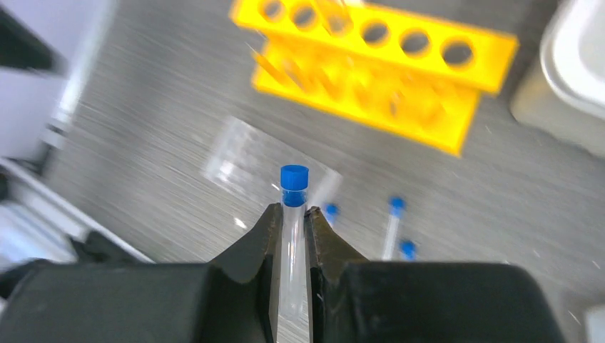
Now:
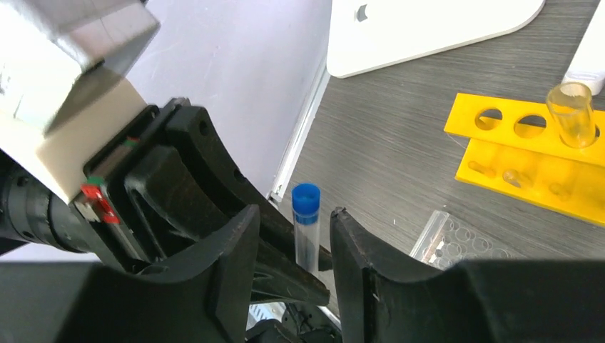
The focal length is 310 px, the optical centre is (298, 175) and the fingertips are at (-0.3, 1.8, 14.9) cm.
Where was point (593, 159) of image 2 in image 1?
[352, 50]
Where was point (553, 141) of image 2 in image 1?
[321, 31]
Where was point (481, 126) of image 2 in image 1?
[267, 19]
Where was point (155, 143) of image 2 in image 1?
out of view
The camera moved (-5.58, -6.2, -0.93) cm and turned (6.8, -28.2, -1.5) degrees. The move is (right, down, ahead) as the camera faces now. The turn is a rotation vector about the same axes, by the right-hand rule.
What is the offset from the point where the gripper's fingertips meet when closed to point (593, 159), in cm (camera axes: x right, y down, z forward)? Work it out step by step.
Same point in image 1: (352, 50)
Lens distortion: small
Without the rotation = (352, 50) rotated by (-6.8, 28.2, 1.5) degrees = (537, 71)
Disparity in y = 71 - 159 = -88 px
Pixels from centre = 71 - 175 = -104 px
Depth = (focal length * move down - pixels from centre * move ahead) / disparity = (310 * (-6.2) - (-104) * (-0.93)) / (-88) = (-1922 - 96.72) / (-88) = -2018.72 / (-88) = 22.9 cm
Right of the camera ≈ 22.1 cm
Down from the camera ≈ -1.2 cm
From the fingertips = (right, down, depth) - fingertips = (22.1, -1.2, 22.9) - (-0.3, 1.8, 14.9) = (22.4, -3.0, 8.0) cm
Would closing now pinch that exact spot? no
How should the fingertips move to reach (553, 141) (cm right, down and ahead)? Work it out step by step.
Same point in image 1: (321, 31)
Lens distortion: small
Without the rotation = (321, 31) rotated by (-6.8, 28.2, 1.5) degrees = (493, 56)
Disparity in y = 56 - 141 = -85 px
Pixels from centre = 56 - 175 = -119 px
Depth = (focal length * move down - pixels from centre * move ahead) / disparity = (310 * (-6.2) - (-119) * (-0.93)) / (-85) = (-1922 - 110.67) / (-85) = -2032.67 / (-85) = 23.9 cm
Right of the camera ≈ 19.9 cm
Down from the camera ≈ -2.7 cm
From the fingertips = (right, down, depth) - fingertips = (19.9, -2.7, 23.9) - (-0.3, 1.8, 14.9) = (20.2, -4.5, 9.0) cm
Would closing now pinch that exact spot? no
